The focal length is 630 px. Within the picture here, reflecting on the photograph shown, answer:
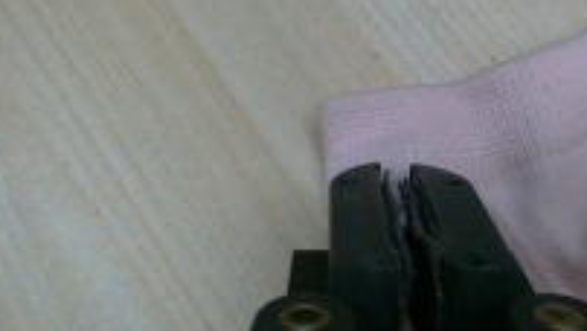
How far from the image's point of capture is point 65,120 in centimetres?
12.5

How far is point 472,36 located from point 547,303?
0.067 meters

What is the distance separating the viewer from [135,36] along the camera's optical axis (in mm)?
129

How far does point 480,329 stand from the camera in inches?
2.87

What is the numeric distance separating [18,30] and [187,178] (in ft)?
0.155

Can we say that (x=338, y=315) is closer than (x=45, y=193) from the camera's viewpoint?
Yes

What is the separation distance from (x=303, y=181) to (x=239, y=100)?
0.067ft

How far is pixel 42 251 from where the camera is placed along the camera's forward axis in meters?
0.119

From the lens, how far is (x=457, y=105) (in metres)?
0.119

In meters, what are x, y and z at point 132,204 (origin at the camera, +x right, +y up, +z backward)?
(-0.030, -0.007, -0.120)

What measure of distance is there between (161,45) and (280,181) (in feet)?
0.121

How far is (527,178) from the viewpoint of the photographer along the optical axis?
115 millimetres

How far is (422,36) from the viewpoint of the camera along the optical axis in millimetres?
124

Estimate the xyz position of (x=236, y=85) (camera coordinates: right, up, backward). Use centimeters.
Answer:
(-1.1, 1.5, -12.4)

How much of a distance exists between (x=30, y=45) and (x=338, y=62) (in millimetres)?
62

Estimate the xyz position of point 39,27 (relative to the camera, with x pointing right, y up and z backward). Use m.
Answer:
(-0.051, 0.028, -0.131)

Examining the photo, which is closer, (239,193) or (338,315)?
(338,315)

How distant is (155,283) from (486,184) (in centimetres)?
6.3

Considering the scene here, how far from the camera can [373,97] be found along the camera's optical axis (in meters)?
0.120

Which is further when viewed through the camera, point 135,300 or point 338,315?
point 135,300

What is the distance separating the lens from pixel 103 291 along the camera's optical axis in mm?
116
